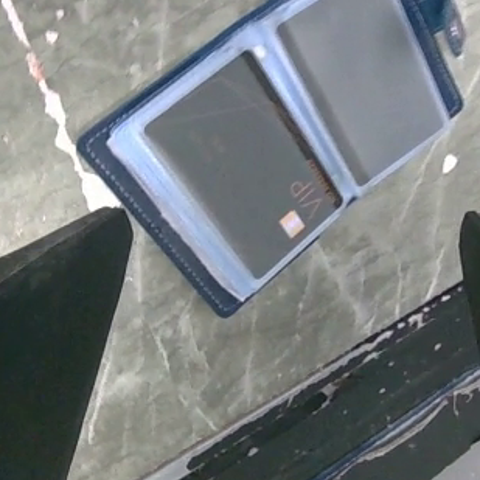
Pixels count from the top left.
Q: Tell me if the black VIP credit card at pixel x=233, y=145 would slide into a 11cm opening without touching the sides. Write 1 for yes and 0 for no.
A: 1
